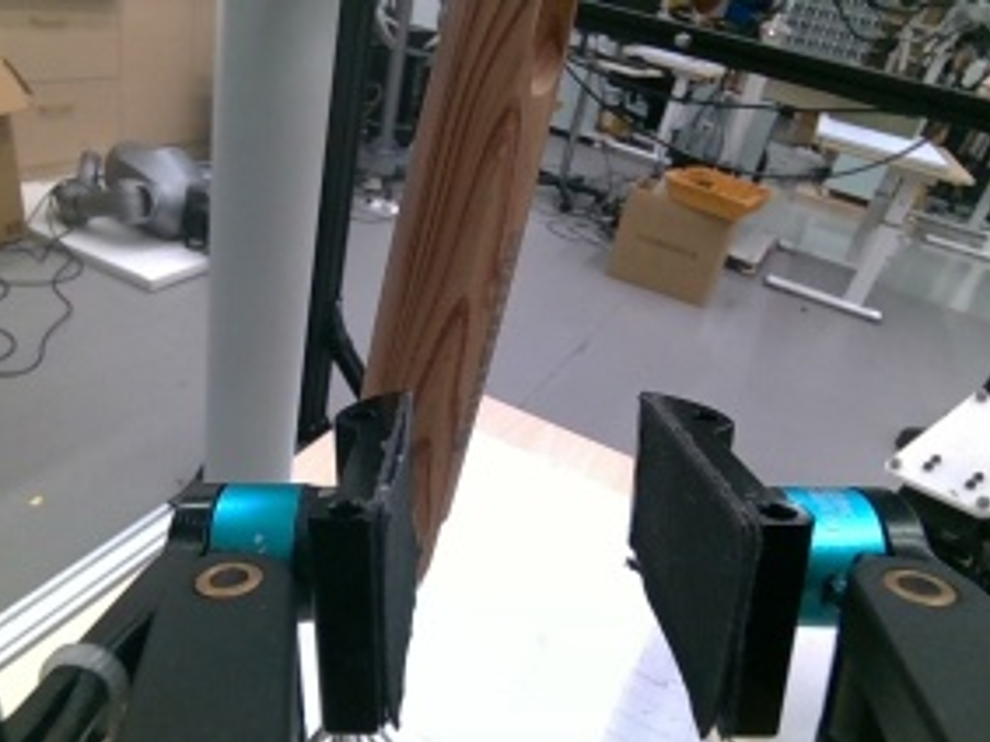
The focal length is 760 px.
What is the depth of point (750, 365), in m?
2.596
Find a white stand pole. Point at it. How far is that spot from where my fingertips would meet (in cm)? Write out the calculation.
Where the fingertips would meet: at (516, 468), depth ~ 11.4 cm
White stand pole: at (274, 61), depth ~ 11.6 cm
Forward = object depth - fingertip depth = 11.6 - 11.4 = 0.2 cm
Right of the fingertips ~ -3.7 cm
Down from the fingertips ~ -6.2 cm
Total distance = sqrt(forward**2 + right**2 + down**2) = sqrt(0.2**2 + (-3.7)**2 + (-6.2)**2) = 7.2 cm
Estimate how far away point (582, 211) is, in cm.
380.3
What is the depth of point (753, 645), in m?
0.076
